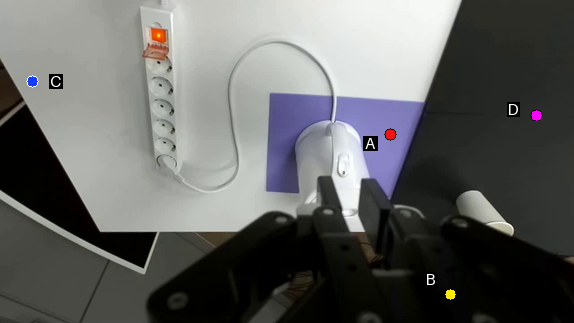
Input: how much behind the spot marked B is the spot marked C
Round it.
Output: approximately 51 centimetres
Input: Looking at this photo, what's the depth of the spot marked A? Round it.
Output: approximately 66 centimetres
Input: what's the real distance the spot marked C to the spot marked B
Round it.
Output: approximately 73 centimetres
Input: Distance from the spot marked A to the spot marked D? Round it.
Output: approximately 27 centimetres
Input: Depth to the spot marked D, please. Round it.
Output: approximately 63 centimetres
